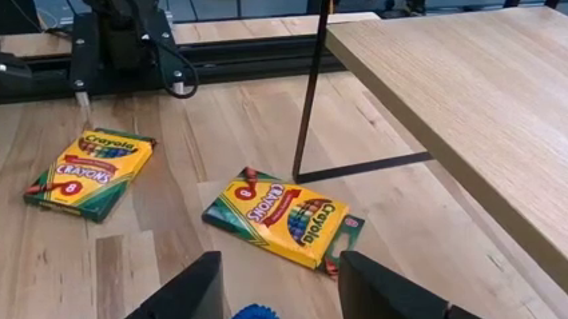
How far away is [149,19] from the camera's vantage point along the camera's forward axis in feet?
1.51

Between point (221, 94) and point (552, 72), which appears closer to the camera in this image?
point (552, 72)

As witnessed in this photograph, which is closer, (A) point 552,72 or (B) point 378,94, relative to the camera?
(B) point 378,94

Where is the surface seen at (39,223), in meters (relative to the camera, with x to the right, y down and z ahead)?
(-0.196, 0.051, 0.328)

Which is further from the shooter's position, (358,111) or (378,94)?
(358,111)

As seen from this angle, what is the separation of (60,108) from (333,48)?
1.025ft

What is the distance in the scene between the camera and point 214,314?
84 mm

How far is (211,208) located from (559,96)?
0.802 ft

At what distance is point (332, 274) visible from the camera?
32.1 centimetres

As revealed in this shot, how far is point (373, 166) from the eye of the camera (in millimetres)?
432

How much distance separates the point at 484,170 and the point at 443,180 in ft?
0.74

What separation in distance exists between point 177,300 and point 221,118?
1.340ft

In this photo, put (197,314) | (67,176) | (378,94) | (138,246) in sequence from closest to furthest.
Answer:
(197,314), (378,94), (138,246), (67,176)

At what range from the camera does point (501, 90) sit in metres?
0.27

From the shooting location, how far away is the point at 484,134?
0.23 meters

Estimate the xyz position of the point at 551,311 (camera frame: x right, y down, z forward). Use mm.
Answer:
(190, 109, 318)

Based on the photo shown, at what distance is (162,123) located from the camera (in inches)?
17.84

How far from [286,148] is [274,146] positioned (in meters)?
0.01

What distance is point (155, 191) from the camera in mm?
372

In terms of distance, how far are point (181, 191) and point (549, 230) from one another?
27.8 centimetres

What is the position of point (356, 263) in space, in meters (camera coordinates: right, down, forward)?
(0.016, 0.023, 0.096)

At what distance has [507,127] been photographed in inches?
9.26

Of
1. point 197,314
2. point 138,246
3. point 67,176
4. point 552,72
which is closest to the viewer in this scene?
point 197,314
